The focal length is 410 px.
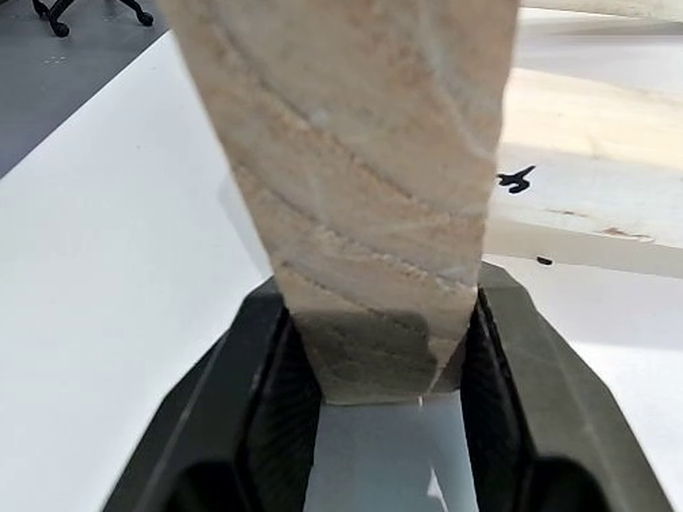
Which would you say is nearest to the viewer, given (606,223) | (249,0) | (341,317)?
(249,0)

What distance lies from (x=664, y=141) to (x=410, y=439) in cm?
8.8

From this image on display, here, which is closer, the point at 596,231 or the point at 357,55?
the point at 357,55

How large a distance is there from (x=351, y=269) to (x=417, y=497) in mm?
49

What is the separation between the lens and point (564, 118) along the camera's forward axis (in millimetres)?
93

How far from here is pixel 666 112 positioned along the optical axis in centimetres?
9.8

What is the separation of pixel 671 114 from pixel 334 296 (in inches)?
3.95

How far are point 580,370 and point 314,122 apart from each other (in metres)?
0.050

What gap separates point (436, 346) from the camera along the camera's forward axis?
0.231 feet

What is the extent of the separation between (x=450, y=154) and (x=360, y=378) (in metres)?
0.045

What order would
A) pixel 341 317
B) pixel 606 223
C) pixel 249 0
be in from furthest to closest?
pixel 606 223 > pixel 341 317 > pixel 249 0

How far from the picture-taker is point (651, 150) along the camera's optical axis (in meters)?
0.087

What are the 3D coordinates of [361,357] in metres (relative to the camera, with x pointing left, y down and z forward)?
(-0.004, 0.018, 0.073)

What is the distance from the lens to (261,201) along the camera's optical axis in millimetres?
57

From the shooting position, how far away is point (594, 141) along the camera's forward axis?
0.088m

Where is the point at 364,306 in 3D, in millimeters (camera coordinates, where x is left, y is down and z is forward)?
(-4, 8, 65)

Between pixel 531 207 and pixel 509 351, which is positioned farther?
pixel 531 207

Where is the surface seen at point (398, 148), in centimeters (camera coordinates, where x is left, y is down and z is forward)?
(-0.7, -1.4, 5.2)

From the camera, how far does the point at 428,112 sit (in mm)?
50

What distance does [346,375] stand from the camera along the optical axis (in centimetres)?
7.7

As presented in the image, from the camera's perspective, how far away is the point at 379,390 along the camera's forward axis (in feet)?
0.261

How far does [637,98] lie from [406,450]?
0.344 feet

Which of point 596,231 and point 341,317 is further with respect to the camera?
point 596,231
